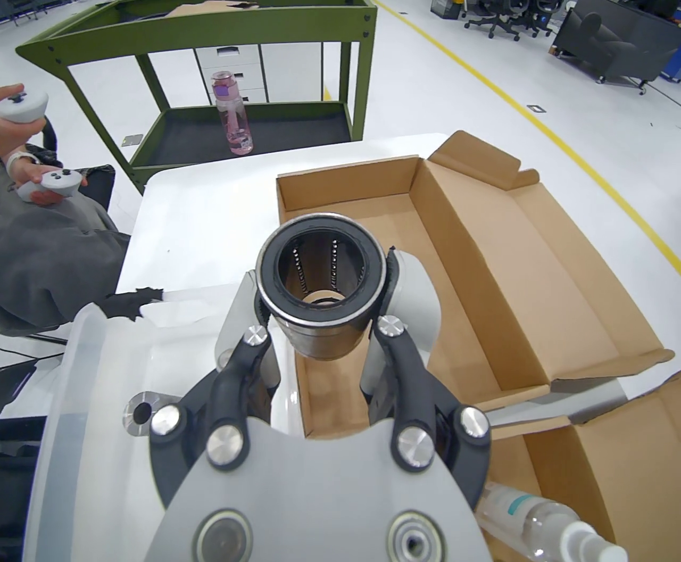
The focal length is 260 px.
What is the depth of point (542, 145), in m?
1.543
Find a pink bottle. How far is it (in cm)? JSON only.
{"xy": [225, 88], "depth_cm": 64.4}
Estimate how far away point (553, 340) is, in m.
0.233
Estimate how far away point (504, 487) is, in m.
0.187
